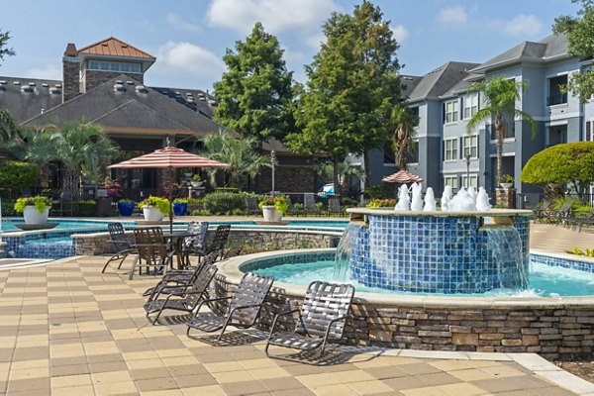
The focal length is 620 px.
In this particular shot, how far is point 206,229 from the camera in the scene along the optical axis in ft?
47.4

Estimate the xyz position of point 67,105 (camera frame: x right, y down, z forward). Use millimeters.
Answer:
(-13187, -5326, 35719)

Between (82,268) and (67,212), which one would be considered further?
(67,212)

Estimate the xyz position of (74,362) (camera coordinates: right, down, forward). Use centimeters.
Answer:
(-220, 163, 615)

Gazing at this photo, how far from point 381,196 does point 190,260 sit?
24263 mm

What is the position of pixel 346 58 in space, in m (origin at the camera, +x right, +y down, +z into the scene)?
(3.00, -8.53, 38.06)

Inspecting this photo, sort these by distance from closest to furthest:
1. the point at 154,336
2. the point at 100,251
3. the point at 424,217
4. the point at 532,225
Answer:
the point at 154,336 < the point at 424,217 < the point at 100,251 < the point at 532,225

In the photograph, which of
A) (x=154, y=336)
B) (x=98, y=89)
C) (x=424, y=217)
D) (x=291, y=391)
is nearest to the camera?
(x=291, y=391)

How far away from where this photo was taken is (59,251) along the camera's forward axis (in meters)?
16.0

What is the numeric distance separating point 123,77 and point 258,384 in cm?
3814

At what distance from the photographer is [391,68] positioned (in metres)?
42.6

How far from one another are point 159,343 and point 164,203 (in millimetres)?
15678

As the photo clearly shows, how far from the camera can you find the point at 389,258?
9.52 metres

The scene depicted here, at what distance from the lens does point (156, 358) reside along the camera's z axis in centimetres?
630

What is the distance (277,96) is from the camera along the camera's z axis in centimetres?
4100

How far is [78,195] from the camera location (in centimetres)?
2966

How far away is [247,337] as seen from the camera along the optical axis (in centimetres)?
723

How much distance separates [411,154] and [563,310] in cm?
3968

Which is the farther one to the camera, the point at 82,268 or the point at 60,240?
the point at 60,240

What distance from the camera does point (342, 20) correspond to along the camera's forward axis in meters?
42.6

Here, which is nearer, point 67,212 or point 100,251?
point 100,251

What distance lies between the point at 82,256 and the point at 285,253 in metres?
6.07

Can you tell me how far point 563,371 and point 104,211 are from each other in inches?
1024
